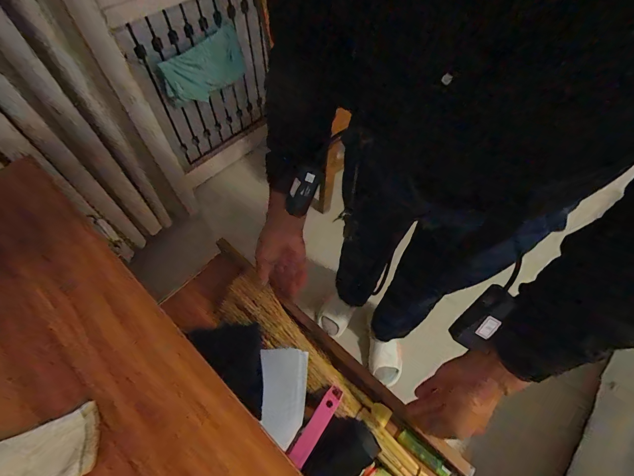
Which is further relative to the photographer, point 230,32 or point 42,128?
point 230,32

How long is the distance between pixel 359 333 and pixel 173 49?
1.143 metres

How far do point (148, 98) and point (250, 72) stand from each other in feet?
1.492

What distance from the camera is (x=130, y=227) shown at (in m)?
1.103

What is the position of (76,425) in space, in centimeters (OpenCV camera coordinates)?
(-26.7, 20.8, 34.9)

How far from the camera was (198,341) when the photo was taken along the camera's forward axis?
52.1cm

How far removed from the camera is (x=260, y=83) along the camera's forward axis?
1.410 meters

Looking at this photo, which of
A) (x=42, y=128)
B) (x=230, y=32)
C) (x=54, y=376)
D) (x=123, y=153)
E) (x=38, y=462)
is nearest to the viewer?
(x=38, y=462)

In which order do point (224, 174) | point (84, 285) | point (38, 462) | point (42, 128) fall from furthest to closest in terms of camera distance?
point (224, 174)
point (42, 128)
point (84, 285)
point (38, 462)

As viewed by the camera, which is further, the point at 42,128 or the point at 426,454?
the point at 42,128

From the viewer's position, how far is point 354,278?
1.007 metres

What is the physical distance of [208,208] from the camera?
1416mm

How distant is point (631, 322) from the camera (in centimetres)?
26.0

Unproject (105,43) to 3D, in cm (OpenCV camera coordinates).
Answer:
(-55.4, -50.9, 82.6)

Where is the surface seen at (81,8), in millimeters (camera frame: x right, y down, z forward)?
(-543, -529, 727)

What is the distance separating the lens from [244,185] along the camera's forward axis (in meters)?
1.548

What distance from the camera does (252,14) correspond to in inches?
46.89

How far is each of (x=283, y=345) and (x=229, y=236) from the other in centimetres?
112.1

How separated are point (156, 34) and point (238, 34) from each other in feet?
1.064

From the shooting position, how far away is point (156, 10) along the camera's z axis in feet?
3.110

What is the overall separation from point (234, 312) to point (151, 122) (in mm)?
870

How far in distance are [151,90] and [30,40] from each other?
372 mm
